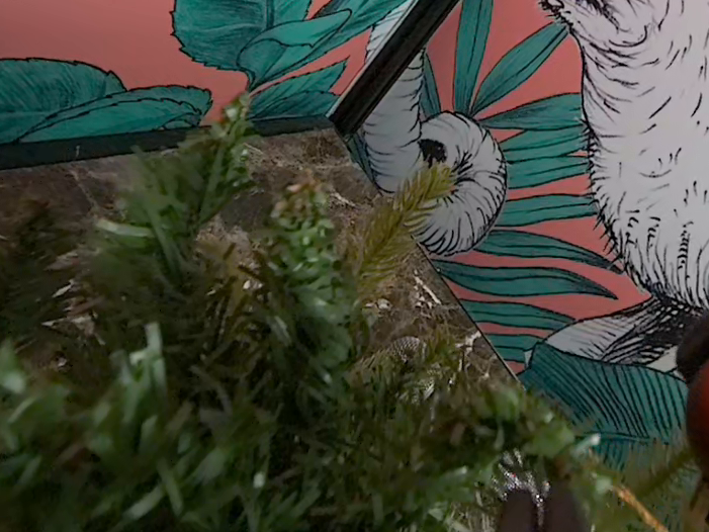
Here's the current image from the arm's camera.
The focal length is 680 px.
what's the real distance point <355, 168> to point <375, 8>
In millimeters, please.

178

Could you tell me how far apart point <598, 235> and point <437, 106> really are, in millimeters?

253

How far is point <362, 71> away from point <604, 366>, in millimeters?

444

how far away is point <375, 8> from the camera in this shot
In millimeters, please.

759

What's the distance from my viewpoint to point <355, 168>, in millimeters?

829

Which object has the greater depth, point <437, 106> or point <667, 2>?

point <437, 106>

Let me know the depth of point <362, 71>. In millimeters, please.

851

